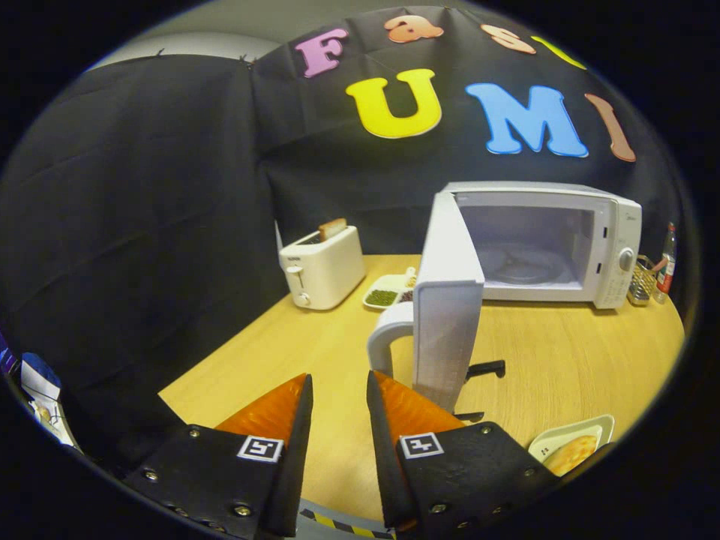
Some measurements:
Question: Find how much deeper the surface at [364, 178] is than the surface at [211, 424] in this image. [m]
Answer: roughly 0.53 meters

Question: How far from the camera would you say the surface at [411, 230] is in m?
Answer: roughly 0.81 meters

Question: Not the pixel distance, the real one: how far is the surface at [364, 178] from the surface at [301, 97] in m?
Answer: roughly 0.48 meters

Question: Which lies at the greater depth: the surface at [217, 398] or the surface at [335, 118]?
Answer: the surface at [335, 118]

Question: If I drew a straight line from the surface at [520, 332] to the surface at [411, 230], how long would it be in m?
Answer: roughly 0.55 meters

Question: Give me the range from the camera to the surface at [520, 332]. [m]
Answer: roughly 0.34 meters

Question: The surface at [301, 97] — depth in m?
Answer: roughly 0.71 meters

